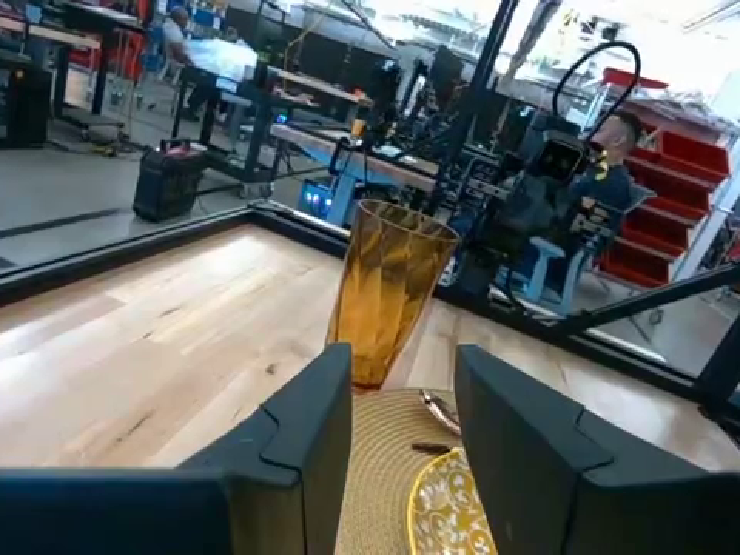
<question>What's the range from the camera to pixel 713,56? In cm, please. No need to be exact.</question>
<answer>I'd say 434 centimetres.</answer>
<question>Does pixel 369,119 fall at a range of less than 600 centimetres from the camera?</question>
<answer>Yes</answer>
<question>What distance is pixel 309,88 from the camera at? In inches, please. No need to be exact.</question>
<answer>Estimated at 148 inches.</answer>
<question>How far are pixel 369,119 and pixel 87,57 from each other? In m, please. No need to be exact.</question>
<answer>Approximately 2.93 metres.</answer>
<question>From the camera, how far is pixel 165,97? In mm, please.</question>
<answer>I'd say 4318 millimetres.</answer>
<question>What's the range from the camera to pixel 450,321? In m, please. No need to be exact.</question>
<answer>That's 0.69 metres.</answer>
